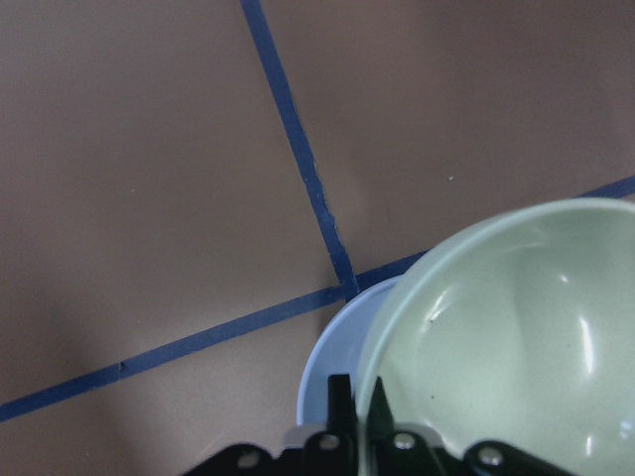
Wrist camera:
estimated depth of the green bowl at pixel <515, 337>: 0.172 metres
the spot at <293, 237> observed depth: 0.259 metres
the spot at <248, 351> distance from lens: 0.266 metres
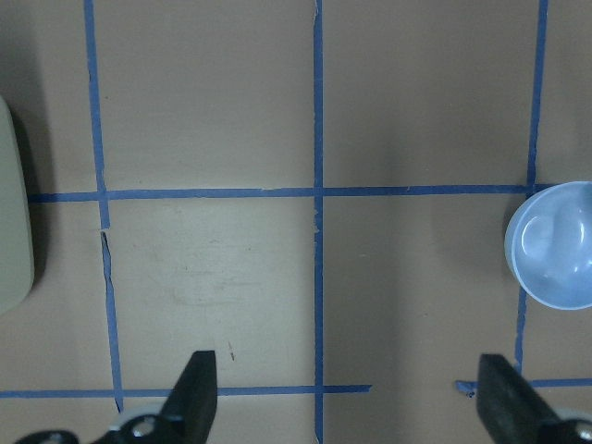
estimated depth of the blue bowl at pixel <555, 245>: 0.492 metres
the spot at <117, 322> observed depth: 0.506 metres
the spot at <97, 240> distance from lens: 0.490 metres
